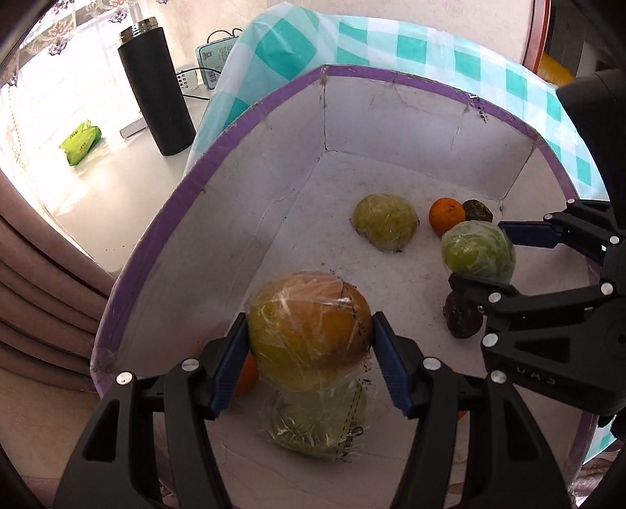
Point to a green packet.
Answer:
(80, 141)

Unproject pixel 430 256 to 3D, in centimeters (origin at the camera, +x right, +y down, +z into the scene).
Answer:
(11.2, -0.1, 20.9)

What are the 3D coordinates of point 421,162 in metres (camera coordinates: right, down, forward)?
(0.130, -0.113, 0.250)

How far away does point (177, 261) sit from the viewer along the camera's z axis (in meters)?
0.12

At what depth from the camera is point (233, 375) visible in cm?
8.3

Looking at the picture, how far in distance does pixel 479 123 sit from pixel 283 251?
9.77 inches

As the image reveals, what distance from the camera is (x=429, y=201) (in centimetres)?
24.0

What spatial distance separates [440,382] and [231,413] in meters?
0.16

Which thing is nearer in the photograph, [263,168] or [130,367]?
[130,367]

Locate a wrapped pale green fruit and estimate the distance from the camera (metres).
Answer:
(321, 419), 0.118 metres

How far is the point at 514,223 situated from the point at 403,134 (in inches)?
6.33

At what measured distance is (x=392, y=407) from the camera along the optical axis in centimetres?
15.1

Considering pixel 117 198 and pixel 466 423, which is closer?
pixel 466 423

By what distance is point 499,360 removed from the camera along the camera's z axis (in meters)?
0.07

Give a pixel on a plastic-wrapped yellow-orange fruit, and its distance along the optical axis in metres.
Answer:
(309, 329), 0.094 metres

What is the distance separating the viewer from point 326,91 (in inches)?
8.35

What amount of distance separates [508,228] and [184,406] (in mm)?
209

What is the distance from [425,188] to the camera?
24.9 cm

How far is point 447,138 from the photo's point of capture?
0.701 feet

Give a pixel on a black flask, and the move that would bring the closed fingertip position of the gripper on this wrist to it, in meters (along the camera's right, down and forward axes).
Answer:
[157, 86], offset (-0.200, -0.255, 0.073)
